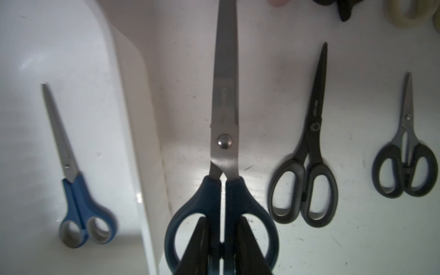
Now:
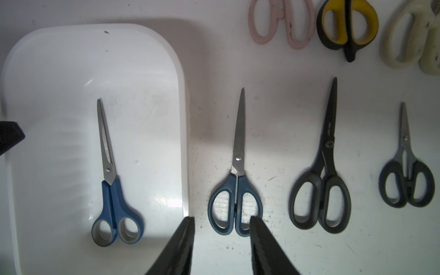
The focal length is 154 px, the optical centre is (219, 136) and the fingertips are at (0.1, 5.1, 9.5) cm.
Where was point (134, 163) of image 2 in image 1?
[96, 156]
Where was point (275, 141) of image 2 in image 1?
[252, 125]
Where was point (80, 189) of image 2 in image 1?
[43, 191]
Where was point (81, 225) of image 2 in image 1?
[49, 228]
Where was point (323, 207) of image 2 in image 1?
[306, 199]
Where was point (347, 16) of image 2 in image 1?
out of view
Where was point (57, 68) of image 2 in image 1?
out of view
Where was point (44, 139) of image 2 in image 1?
out of view
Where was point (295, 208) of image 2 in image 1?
[274, 201]
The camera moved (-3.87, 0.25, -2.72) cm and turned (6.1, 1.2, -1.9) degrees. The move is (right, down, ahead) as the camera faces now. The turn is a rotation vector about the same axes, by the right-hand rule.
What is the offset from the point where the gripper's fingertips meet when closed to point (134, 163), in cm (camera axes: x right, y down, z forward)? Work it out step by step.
In image 1: (96, 156)
Lens distortion: small
Without the rotation = (96, 156) rotated by (-6.1, -1.2, 1.9) degrees = (87, 169)
Shift in x = 87 - 134 = -47 px
Pixels from centre = 87 - 219 = -132 px
Depth = (focal length × move right - pixels from centre × move ahead) / shift = (154 × (-3.87) - (-132) × (-2.72)) / (-47) = (-595.98 - 359.04) / (-47) = -955.02 / (-47) = 20.3 cm
Right of the camera ≈ -11.2 cm
Down from the camera ≈ 3.2 cm
From the fingertips = (right, down, depth) - fingertips = (-11.2, 3.2, 20.3) - (0.1, 5.1, 9.5) = (-11.3, -1.9, 10.8) cm
Would closing now pinch that exact spot? no
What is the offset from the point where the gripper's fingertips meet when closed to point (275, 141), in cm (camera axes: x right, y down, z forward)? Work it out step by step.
In image 1: (252, 125)
Lens distortion: small
Without the rotation = (252, 125) rotated by (-6.1, -1.2, 1.9) degrees = (249, 142)
Shift in x = 249 - 275 = -26 px
Pixels from centre = 249 - 219 = 30 px
Depth = (focal length × move right - pixels from centre × move ahead) / shift = (154 × (-3.87) - 30 × (-2.72)) / (-26) = (-595.98 - (-81.6)) / (-26) = -514.38 / (-26) = 19.8 cm
Right of the camera = (x - centre x) × depth / focal length = (275 - 219) × 19.8 / 154 = 7.2 cm
Down from the camera = (y - centre y) × depth / focal length = (141 - 136) × 19.8 / 154 = 0.6 cm
From the fingertips = (right, down, depth) - fingertips = (7.2, 0.6, 19.8) - (0.1, 5.1, 9.5) = (7.1, -4.5, 10.3) cm
Would closing now pinch that exact spot? no
